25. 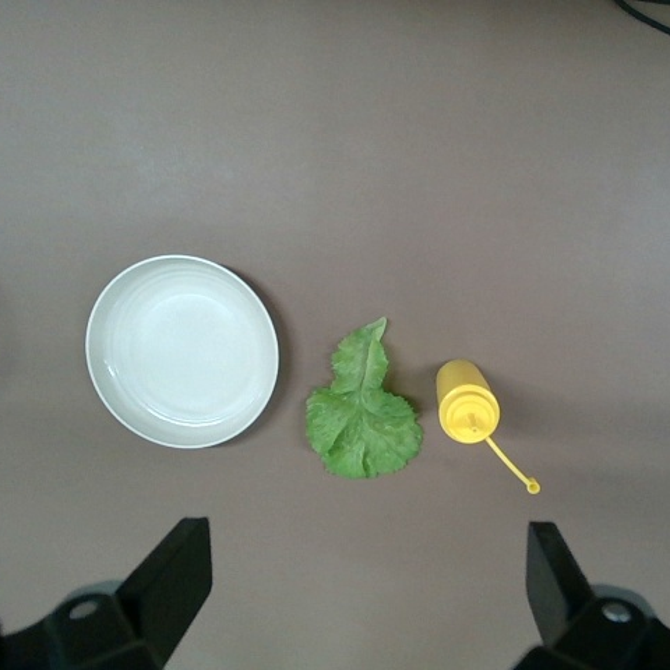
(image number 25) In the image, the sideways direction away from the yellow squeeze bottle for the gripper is left.
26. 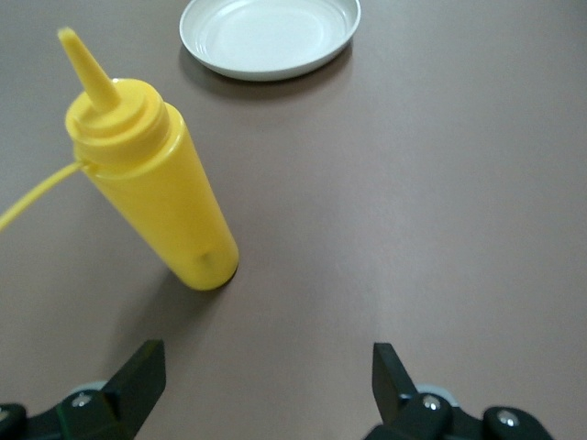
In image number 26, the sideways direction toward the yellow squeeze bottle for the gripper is left.
